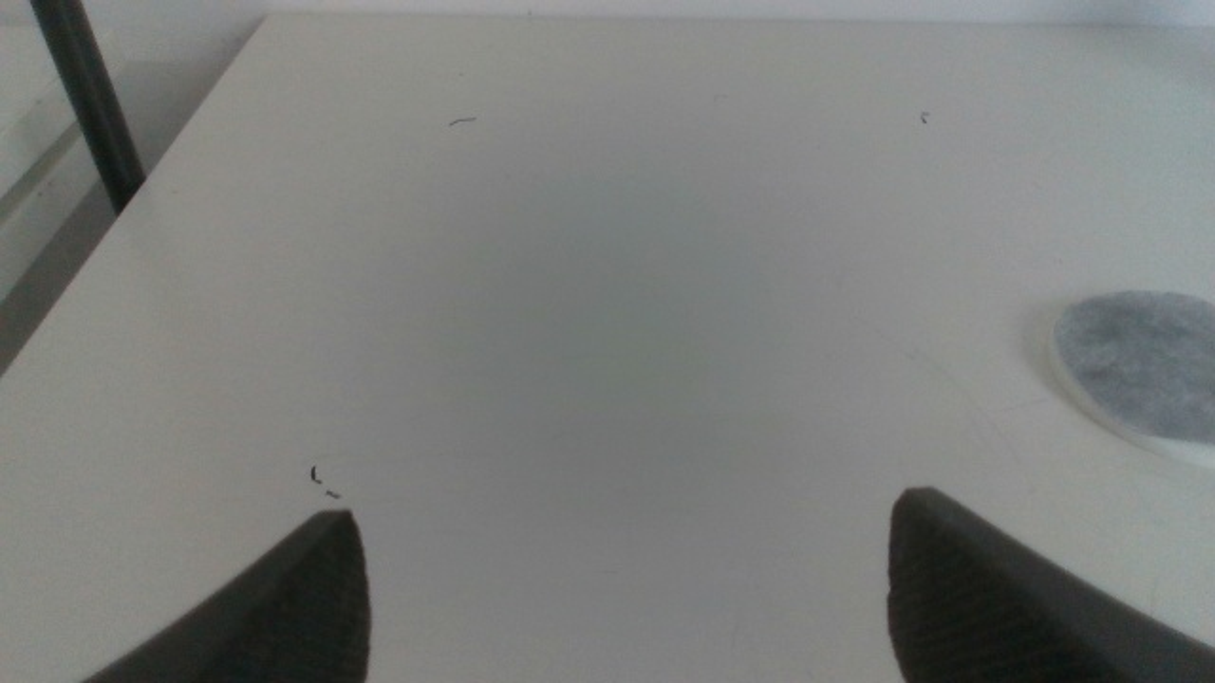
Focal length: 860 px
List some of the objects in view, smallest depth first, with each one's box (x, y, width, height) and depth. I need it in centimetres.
gray round pad: [1052, 292, 163, 154]; 31.1 cm
black pole: [30, 0, 114, 212]; 36.3 cm

